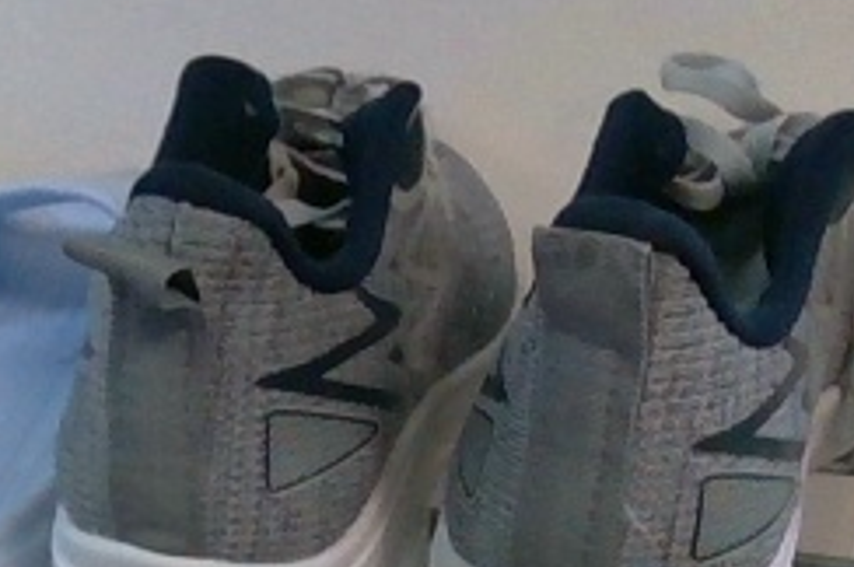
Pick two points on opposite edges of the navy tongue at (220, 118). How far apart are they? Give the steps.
Real size ≈ 2.3 cm
Endpoints: (174, 105), (275, 134)
Apparent size = √((275 − 174)² + (134 − 105)²) = 105 px
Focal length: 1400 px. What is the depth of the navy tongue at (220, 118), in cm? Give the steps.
Distance from the camera = focal length × real size / apparent size = 1400 × 2.3 / 105 = 30.7 cm
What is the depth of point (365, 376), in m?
0.298
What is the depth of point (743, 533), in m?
0.278
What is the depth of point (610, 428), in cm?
26.8
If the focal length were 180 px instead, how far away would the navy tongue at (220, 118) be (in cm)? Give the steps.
Distance from the camera = focal length × real size / apparent size = 180 × 2.3 / 105 = 3.9 cm
